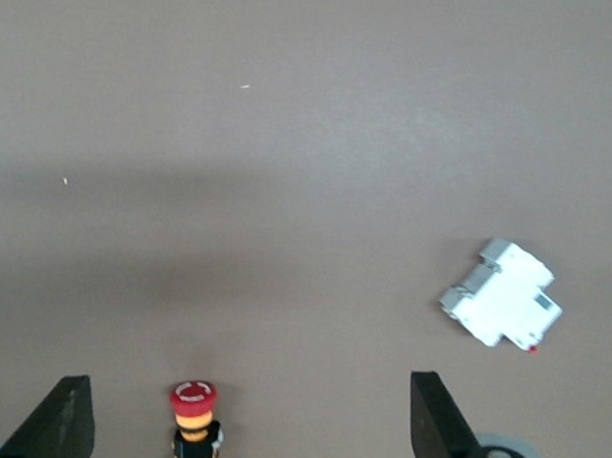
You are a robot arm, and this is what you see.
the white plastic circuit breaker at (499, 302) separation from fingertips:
313 mm.
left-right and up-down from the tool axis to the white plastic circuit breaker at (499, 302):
Right: 179 mm, down: 60 mm.
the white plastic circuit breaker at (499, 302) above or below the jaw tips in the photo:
Above.
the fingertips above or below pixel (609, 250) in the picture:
Below.
